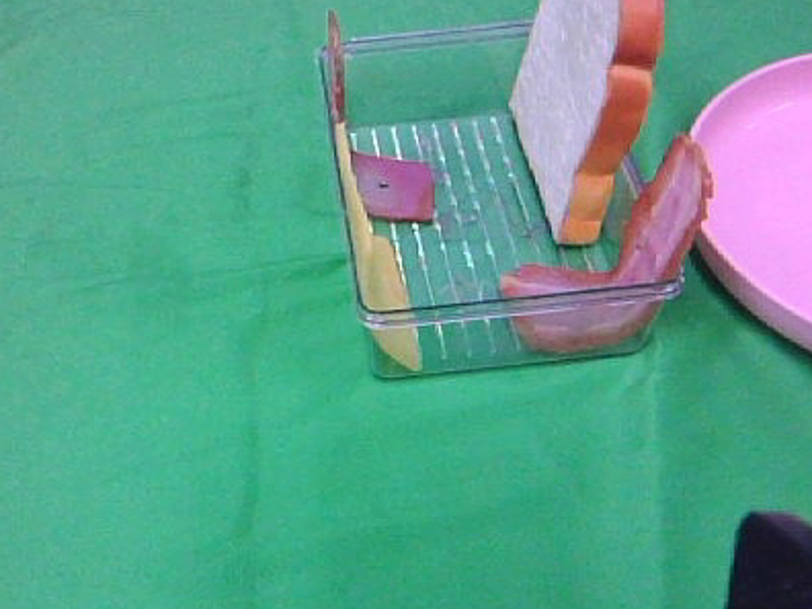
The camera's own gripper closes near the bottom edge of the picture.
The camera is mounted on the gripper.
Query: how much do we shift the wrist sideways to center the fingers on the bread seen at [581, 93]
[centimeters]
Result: Around 12.0 centimeters to the right.
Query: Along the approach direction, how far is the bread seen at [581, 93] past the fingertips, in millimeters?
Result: About 351 millimeters, forward only.
